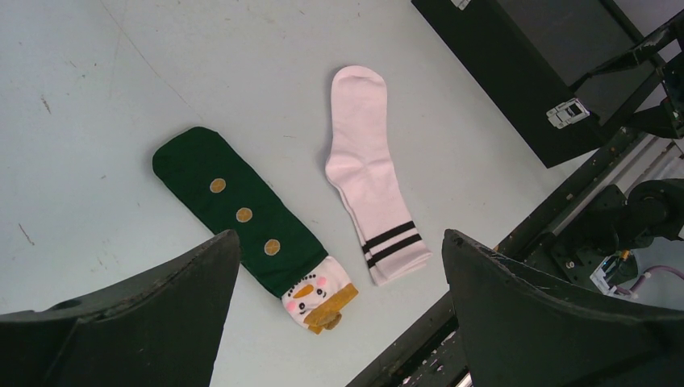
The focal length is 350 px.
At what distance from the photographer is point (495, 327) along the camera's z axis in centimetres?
9.7

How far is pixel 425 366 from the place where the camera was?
0.41 meters

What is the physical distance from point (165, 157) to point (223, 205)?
0.264 feet

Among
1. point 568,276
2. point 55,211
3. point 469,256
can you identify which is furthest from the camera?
point 568,276

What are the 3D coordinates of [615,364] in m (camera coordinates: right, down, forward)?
(0.044, 0.027, 0.056)

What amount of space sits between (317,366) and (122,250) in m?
0.24

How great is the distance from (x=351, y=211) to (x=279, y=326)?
156mm

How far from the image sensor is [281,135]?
0.43m

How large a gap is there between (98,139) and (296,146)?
21.7 centimetres

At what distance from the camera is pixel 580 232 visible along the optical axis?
0.52 m

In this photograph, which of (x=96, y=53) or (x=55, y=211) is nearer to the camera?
(x=55, y=211)

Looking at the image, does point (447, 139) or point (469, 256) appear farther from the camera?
point (447, 139)

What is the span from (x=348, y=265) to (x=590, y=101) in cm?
42.5

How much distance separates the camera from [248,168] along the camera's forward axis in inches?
15.77

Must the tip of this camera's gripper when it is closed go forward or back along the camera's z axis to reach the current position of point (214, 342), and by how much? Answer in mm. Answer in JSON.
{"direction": "back", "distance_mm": 29}

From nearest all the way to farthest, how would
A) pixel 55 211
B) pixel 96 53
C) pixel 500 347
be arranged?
pixel 500 347, pixel 55 211, pixel 96 53

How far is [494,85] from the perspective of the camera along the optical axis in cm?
53.6

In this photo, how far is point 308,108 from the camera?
0.46m

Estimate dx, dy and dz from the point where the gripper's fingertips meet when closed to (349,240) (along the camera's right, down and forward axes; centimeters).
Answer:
(0.9, 3.8, 27.4)

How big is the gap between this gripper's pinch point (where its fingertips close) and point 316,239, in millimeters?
246

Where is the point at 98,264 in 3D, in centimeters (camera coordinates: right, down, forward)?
(-24.5, 7.0, 34.2)

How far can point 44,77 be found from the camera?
37.4cm

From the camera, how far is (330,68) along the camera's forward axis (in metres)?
0.48

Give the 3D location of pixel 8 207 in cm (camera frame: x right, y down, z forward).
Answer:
(-32.6, 1.2, 33.4)

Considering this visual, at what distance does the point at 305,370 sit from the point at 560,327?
355 mm

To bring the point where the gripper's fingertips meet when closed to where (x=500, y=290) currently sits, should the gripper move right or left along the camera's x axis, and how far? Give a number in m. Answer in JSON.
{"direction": "right", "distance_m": 0.044}

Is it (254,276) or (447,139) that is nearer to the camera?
(254,276)
